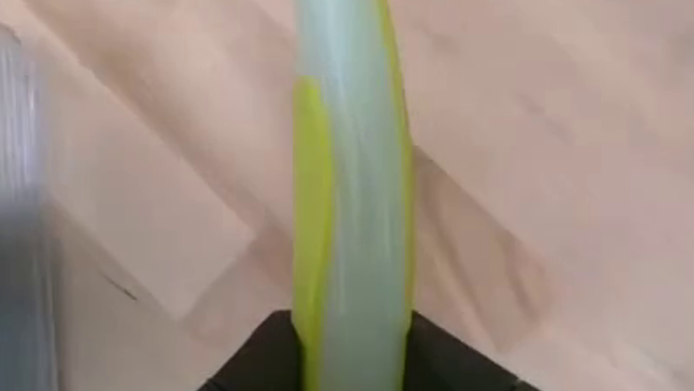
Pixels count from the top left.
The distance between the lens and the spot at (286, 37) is 17.0 cm.
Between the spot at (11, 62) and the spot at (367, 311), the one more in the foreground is the spot at (367, 311).
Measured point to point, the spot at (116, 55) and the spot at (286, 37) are 5.4 cm apart.
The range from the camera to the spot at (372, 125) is 8.8 cm.
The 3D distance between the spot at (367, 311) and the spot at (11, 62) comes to 15.7 cm.
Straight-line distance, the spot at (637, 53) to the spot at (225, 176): 12.0 cm.
